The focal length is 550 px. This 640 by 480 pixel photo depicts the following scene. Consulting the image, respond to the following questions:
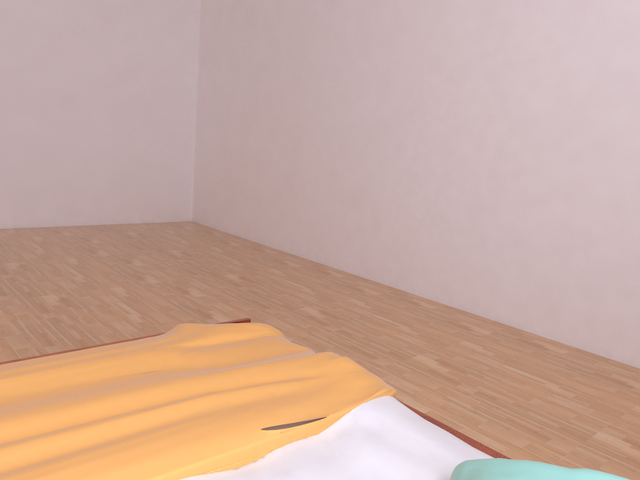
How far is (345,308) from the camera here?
3.21 meters

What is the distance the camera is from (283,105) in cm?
455

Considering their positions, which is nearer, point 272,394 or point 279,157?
point 272,394

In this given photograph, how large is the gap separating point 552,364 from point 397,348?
0.73 metres

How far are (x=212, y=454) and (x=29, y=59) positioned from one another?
4.50 meters

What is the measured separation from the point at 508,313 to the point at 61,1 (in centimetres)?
428

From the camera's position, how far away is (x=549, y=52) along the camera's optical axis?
288cm

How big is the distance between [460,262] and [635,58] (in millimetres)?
1395

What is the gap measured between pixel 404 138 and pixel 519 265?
1.13m

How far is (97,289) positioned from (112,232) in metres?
1.81

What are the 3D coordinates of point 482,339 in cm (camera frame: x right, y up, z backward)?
(84, -52, -286)

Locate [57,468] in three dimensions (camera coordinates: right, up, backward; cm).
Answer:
(-46, -40, -96)

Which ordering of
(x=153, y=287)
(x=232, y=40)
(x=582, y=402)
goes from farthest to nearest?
(x=232, y=40) > (x=153, y=287) > (x=582, y=402)

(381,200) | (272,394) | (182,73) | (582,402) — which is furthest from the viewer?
(182,73)

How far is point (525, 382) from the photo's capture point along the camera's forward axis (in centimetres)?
236

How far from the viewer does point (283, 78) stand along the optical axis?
4.53 meters

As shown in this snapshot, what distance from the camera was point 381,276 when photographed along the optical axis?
3.85 meters

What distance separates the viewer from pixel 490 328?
3.06 metres

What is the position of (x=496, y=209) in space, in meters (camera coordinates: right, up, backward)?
(1.01, 0.17, -3.16)

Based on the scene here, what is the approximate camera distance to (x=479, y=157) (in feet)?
10.6

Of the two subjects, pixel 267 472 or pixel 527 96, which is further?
pixel 527 96

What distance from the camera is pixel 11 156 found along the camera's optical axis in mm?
4579

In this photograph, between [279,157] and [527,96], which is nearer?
[527,96]
